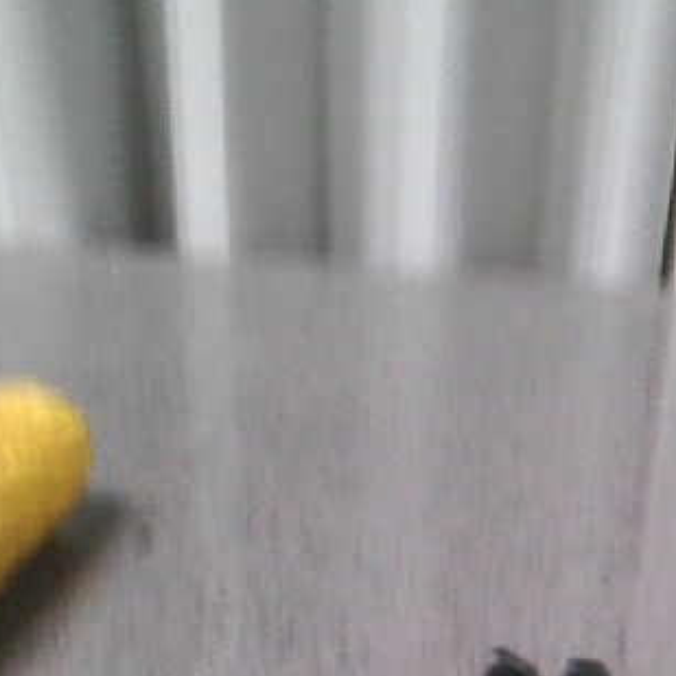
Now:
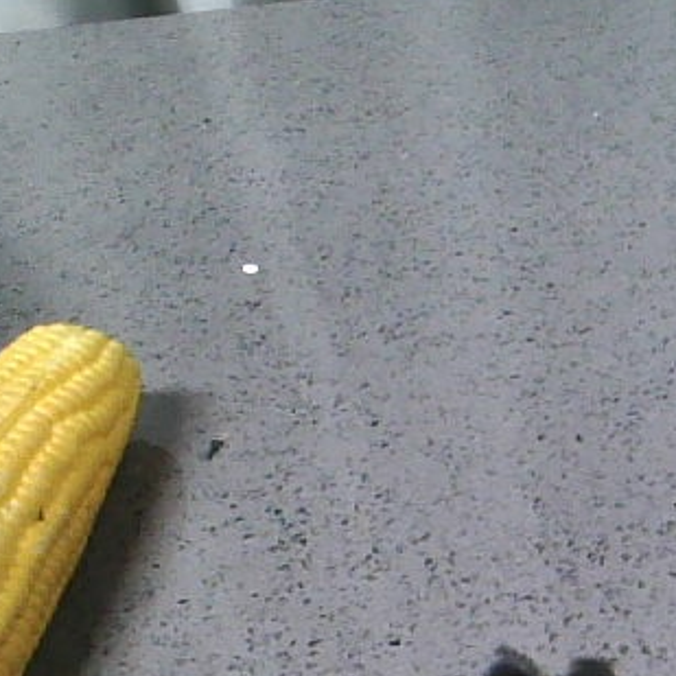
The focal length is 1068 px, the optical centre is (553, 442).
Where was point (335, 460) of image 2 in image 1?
[262, 564]
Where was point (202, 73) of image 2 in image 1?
[192, 289]
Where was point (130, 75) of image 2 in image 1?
[124, 281]
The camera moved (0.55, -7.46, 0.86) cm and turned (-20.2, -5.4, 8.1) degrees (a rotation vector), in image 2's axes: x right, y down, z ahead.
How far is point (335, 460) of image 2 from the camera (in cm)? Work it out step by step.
Same point in image 1: (262, 564)
Lens distortion: small
Without the rotation = (262, 564) rotated by (20.2, 5.4, -8.1) degrees = (358, 218)
Disparity in y = 218 - 460 = -242 px
Pixels from centre = 218 - 442 = -224 px
Depth = (focal length * move down - pixels from centre * move ahead) / disparity = (1068 * (-7.46) - (-224) * 0.86) / (-242) = (-7967.28 - (-192.64)) / (-242) = -7774.64 / (-242) = 32.1 cm
